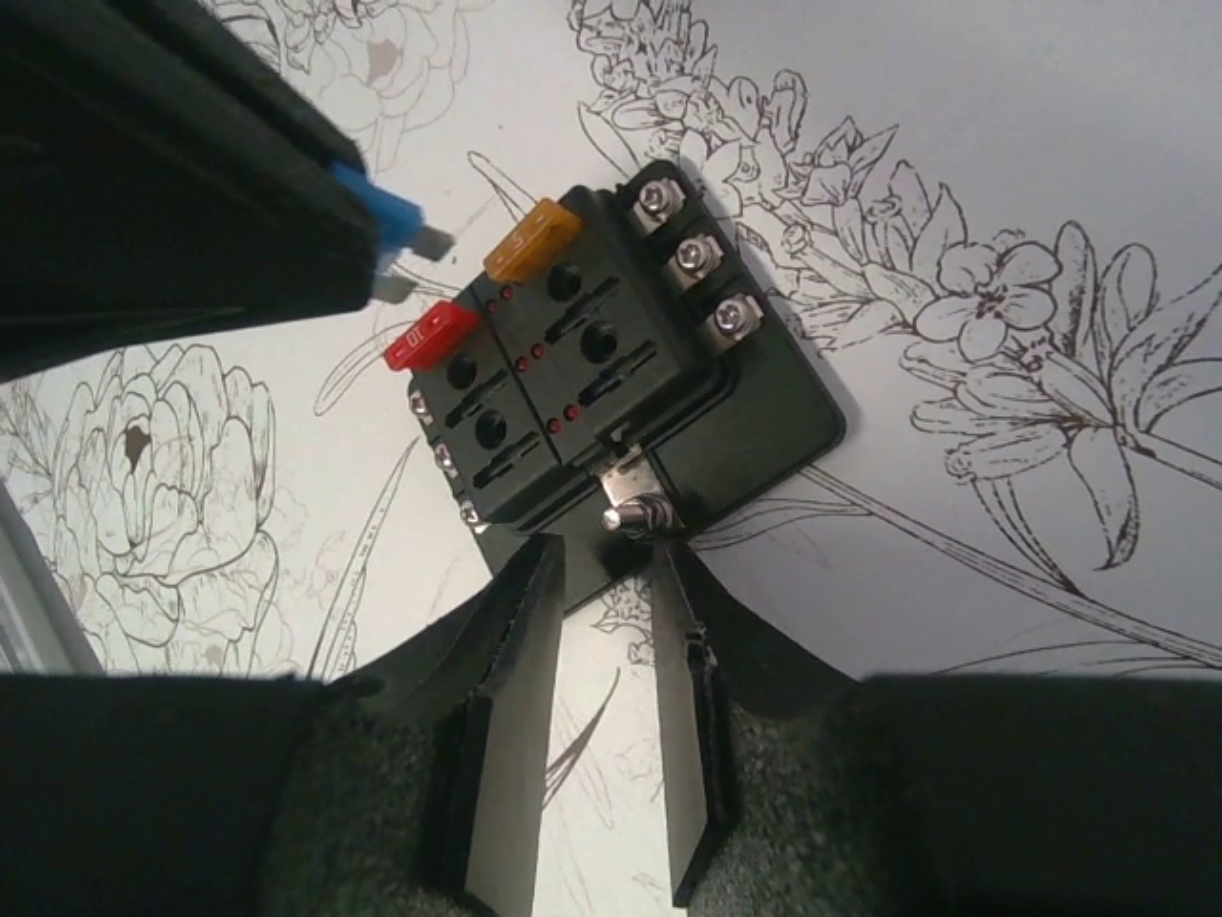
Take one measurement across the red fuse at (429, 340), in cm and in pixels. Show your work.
Real size ≈ 1.9 cm
Edges: (399, 369), (463, 309)
Apparent size = sqrt((463 - 399)^2 + (369 - 309)^2) = 88 px
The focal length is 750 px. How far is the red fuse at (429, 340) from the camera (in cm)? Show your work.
Depth = focal length * real size / apparent size = 750 * 1.9 / 88 = 16.2 cm
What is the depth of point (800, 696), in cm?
7.3
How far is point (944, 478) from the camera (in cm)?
13.3
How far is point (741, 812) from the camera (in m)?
0.066
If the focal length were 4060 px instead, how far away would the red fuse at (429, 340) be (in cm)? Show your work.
Depth = focal length * real size / apparent size = 4060 * 1.9 / 88 = 87.7 cm
